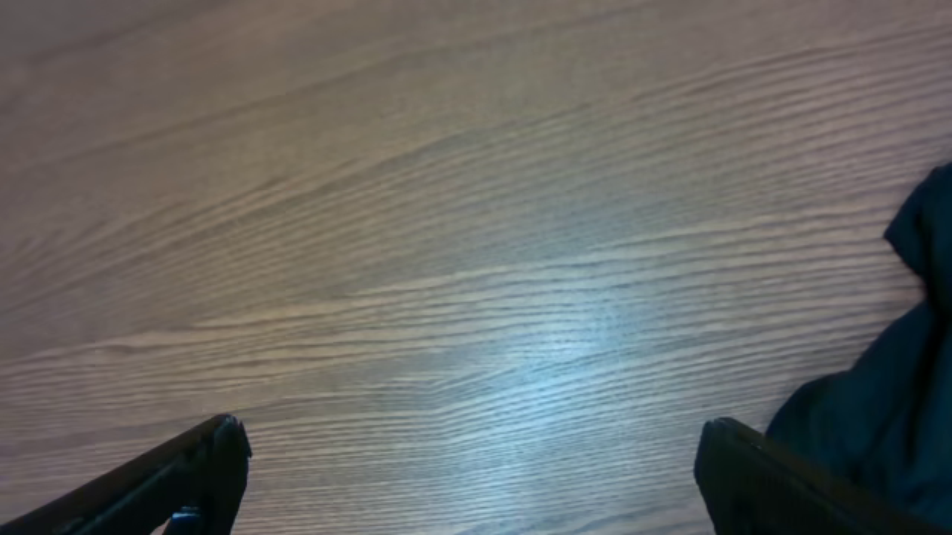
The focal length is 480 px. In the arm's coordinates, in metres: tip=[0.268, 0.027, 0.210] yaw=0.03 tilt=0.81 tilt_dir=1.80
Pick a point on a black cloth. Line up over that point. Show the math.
Black cloth: pixel (864, 421)
Where the gripper would land: (544, 446)
Error right in the picture: about 0.167 m
Error up in the picture: about 0.013 m
Picture right, in the arm's axes = (cos(yaw), sin(yaw)) = (cos(0.03), sin(0.03)) = (1.000, 0.030)
Picture up, in the arm's axes = (-sin(yaw), cos(yaw)) = (-0.030, 1.000)
Move = error right * picture right + error up * picture up = 0.167 * (1.000, 0.030) + 0.013 * (-0.030, 1.000) = (0.167, 0.018) m
Goal = tip + move = (0.268, 0.027) + (0.167, 0.018) = (0.435, 0.045) m
Distance to move = sqrt(0.167^2 + 0.018^2) = 0.168 m
Lined up already (within 0.02 m)? 0.168 >= 0.02, so no
